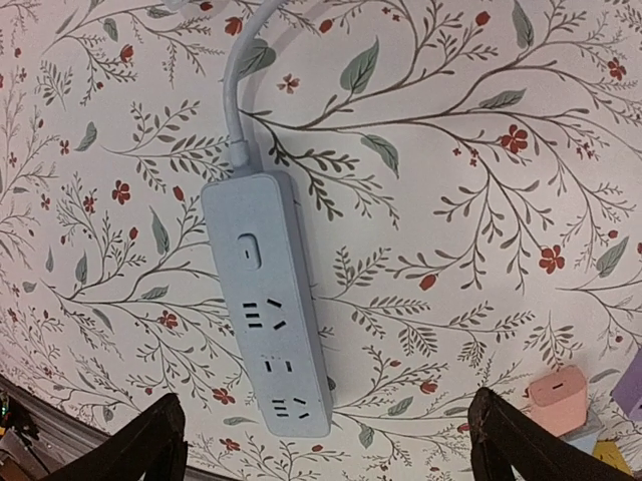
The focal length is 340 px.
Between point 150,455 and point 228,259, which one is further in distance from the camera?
point 228,259

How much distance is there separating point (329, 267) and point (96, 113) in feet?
0.62

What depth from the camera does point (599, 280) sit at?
0.17 metres

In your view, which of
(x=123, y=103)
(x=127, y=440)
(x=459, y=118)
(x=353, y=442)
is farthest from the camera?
(x=353, y=442)

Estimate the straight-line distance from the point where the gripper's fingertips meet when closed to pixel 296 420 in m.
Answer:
0.13

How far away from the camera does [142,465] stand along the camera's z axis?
6.6 centimetres

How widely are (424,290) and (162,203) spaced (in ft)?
0.56

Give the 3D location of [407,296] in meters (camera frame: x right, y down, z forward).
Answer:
(0.050, 0.034, 0.194)

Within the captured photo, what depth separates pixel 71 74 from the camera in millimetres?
183

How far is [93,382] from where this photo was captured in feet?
0.88

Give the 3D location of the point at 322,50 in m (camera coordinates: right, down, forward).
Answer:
(0.000, -0.099, 0.162)

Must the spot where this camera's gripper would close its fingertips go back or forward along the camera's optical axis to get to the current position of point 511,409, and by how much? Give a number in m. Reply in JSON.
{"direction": "back", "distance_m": 0.019}

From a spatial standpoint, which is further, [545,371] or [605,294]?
[545,371]

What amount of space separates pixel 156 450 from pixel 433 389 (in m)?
0.19

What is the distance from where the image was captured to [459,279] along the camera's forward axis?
0.19 meters

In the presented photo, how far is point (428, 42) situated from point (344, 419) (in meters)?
0.25

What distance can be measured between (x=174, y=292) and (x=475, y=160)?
20.5cm

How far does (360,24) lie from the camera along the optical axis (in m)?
0.15

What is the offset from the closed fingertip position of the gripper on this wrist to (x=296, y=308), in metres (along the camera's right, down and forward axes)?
(-0.015, -0.016, 0.082)

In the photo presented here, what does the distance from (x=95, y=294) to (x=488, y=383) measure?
30.4 centimetres

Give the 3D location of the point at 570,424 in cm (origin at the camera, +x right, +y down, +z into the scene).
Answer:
(17.7, 13.3, 17.5)

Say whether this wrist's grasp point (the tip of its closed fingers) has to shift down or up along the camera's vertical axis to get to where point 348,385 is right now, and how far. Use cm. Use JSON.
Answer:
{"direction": "down", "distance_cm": 4.8}

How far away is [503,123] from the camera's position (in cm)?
15.8

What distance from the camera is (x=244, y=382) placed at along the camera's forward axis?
0.23 m

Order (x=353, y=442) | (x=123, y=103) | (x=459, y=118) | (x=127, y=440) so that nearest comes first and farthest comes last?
(x=127, y=440) → (x=459, y=118) → (x=123, y=103) → (x=353, y=442)

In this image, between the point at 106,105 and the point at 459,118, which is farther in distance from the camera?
the point at 106,105

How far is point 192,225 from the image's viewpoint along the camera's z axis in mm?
201
